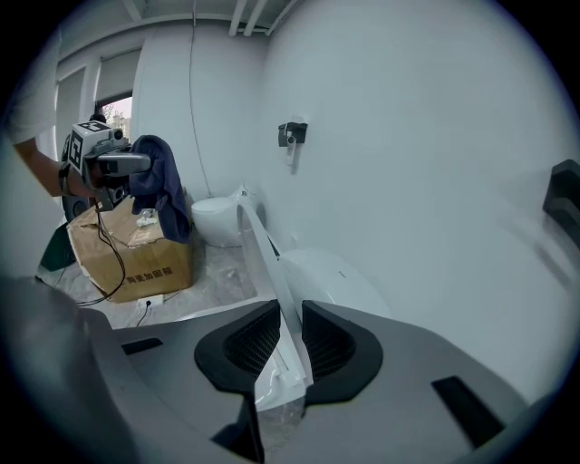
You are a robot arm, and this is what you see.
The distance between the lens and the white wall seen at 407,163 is 11.7 inches.
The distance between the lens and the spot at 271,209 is 50.5 inches.
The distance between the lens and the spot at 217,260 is 45.7 inches.
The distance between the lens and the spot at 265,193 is 54.0 inches.
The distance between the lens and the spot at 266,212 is 55.6 inches.
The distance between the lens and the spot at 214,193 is 60.6 inches.
